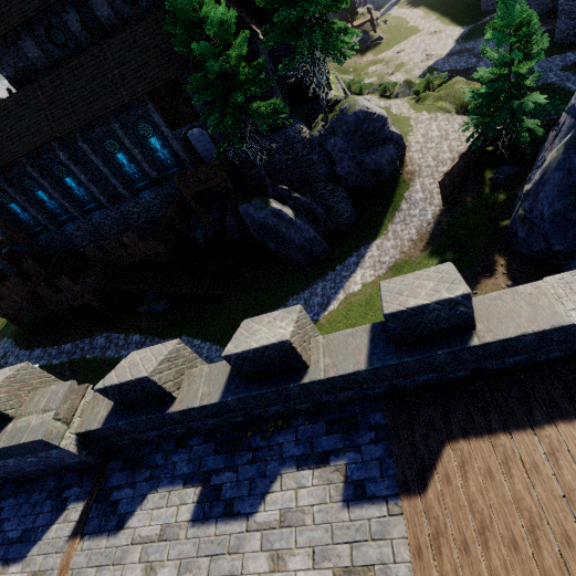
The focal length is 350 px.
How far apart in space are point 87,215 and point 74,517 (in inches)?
1068

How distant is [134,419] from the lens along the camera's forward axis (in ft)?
25.8

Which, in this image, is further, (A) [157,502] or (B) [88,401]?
(B) [88,401]

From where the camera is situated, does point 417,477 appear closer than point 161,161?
Yes

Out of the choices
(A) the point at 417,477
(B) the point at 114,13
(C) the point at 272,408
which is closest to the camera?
(A) the point at 417,477

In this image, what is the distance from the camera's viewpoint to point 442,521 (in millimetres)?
5233

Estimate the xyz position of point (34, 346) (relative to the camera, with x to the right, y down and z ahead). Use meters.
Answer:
(-19.86, 4.49, 29.47)

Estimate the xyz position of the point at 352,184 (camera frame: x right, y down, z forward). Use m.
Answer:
(4.70, -7.57, 24.90)

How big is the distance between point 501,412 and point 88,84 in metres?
28.5

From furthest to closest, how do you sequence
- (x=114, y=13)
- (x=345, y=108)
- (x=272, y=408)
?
(x=114, y=13)
(x=345, y=108)
(x=272, y=408)

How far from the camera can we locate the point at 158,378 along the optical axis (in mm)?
7351

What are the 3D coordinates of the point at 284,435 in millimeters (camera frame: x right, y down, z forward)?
(-34, 2904, 7254)

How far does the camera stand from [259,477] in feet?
22.8

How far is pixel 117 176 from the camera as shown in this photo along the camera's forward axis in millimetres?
27264

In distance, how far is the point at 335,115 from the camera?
20.8m

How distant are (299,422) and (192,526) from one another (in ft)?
8.61

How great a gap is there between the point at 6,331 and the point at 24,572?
122 feet

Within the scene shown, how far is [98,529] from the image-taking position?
25.6 feet

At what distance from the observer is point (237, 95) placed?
1863cm

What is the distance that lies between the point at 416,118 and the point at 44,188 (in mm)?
30210

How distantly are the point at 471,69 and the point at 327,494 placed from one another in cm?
4363

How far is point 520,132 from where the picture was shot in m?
19.8
